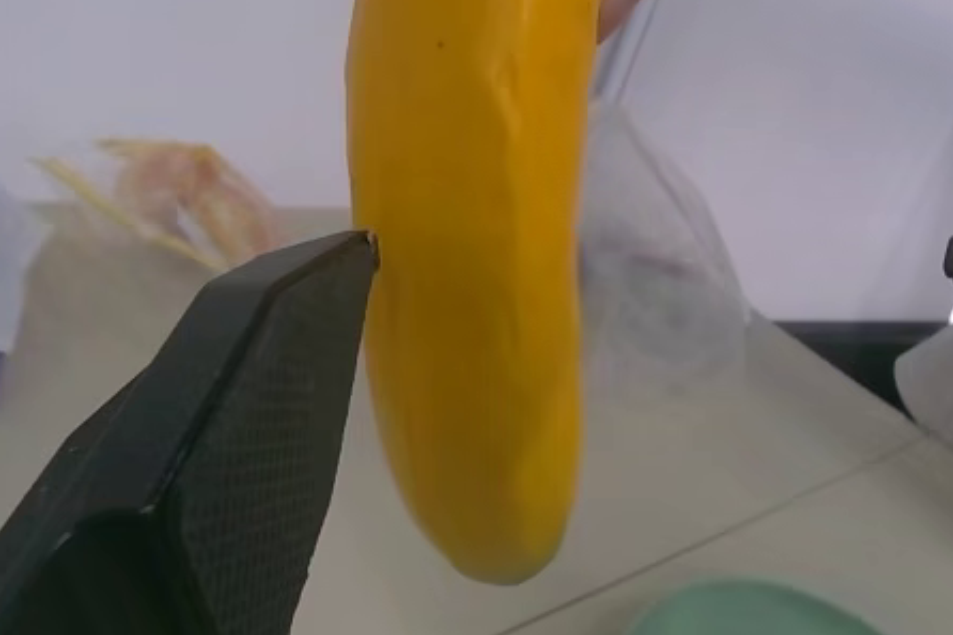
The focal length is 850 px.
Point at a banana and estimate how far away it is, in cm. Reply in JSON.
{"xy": [475, 167], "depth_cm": 9.8}
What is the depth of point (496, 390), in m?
0.105
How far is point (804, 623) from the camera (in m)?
0.416
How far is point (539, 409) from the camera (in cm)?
10.8
